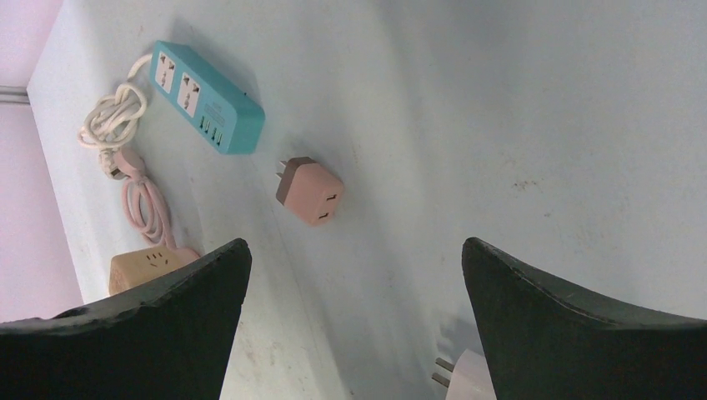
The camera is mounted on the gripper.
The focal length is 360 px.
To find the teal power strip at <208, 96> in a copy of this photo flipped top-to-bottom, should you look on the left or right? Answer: Left
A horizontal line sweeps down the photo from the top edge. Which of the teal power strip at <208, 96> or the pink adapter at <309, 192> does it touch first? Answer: The teal power strip
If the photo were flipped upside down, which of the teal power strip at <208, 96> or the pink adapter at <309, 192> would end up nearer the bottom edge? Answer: The teal power strip
